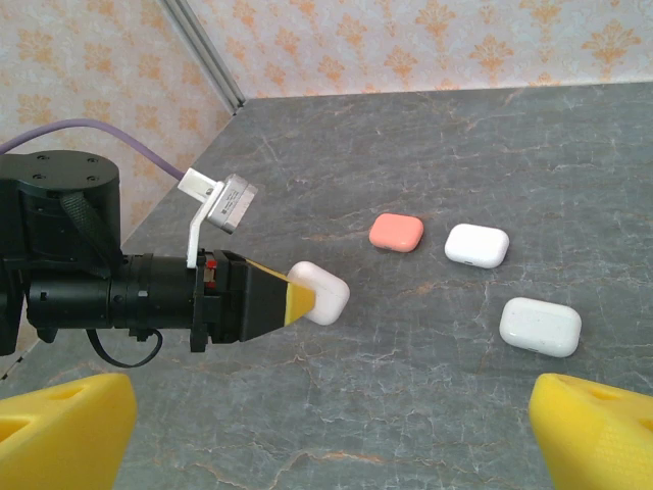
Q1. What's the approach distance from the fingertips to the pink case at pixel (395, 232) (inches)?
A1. 13.4 in.

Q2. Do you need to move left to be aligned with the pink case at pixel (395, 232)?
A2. no

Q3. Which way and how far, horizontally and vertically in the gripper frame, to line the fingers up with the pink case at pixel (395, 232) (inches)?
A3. It's 2.9 in right and 4.5 in down in the gripper's frame.

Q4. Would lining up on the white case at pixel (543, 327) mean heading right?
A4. yes

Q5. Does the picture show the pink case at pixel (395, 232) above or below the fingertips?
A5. In the picture, the pink case at pixel (395, 232) is above the fingertips.

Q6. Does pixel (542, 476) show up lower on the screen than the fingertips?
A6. Yes.

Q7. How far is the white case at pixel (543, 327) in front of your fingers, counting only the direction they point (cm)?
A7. About 19.4 cm along the axis.

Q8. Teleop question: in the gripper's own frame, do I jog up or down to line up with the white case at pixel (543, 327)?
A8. It's down.

